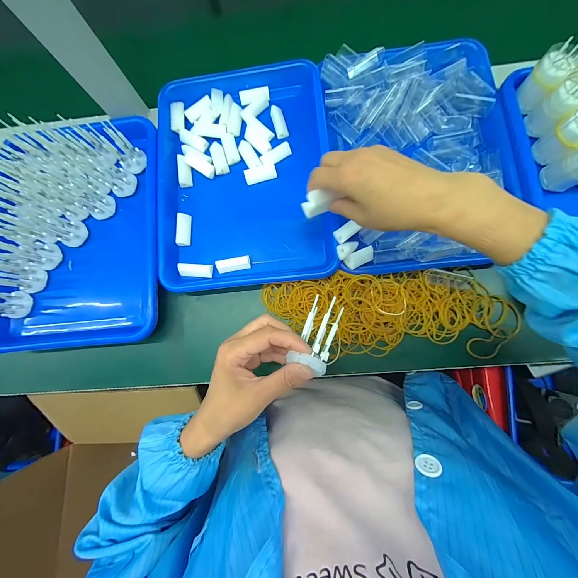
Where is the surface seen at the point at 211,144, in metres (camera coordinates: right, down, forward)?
(-0.119, -0.221, 0.386)

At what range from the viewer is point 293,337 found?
0.222 metres

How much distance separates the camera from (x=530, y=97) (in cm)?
33.8

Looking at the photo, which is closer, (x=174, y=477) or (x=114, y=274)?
(x=174, y=477)

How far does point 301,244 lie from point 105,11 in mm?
392

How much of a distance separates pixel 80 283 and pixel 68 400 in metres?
0.386

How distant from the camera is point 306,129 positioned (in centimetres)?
38.6

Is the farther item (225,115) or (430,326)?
(225,115)

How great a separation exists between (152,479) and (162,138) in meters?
0.431

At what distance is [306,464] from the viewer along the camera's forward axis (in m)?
0.228

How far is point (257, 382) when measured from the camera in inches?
8.75

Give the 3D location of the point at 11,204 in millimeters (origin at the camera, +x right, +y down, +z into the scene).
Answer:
(-393, -119, 357)

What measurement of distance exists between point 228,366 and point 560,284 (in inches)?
10.00

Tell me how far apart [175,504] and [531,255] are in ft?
1.250

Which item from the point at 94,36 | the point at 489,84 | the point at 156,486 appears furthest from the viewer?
the point at 489,84

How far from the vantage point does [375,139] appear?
36.9 cm

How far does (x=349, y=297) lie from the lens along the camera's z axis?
1.068ft

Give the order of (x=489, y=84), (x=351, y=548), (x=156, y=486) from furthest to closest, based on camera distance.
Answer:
1. (x=489, y=84)
2. (x=156, y=486)
3. (x=351, y=548)

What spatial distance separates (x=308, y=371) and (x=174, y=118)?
42.5 cm

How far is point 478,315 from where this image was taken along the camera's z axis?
13.21 inches

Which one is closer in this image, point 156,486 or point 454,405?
point 156,486

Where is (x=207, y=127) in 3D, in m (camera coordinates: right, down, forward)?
(-0.126, -0.248, 0.388)

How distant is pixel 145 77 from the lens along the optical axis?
15.95 inches
